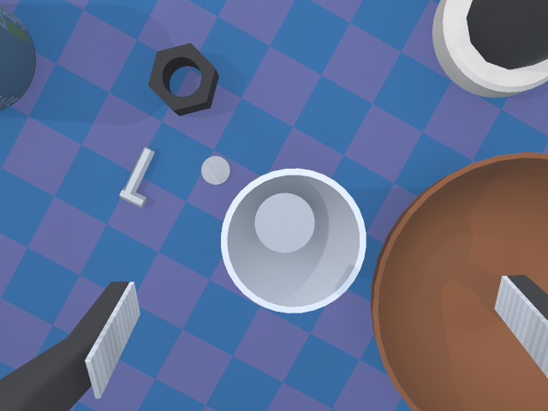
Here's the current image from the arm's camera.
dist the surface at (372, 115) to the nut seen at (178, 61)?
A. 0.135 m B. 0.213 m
A

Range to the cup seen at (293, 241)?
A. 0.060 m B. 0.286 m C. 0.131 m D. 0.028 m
B

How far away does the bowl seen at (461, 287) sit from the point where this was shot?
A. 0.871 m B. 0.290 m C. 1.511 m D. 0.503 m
B

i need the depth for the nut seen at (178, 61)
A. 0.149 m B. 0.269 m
B

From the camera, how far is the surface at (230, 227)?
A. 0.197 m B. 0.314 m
A

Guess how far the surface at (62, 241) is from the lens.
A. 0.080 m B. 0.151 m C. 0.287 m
C

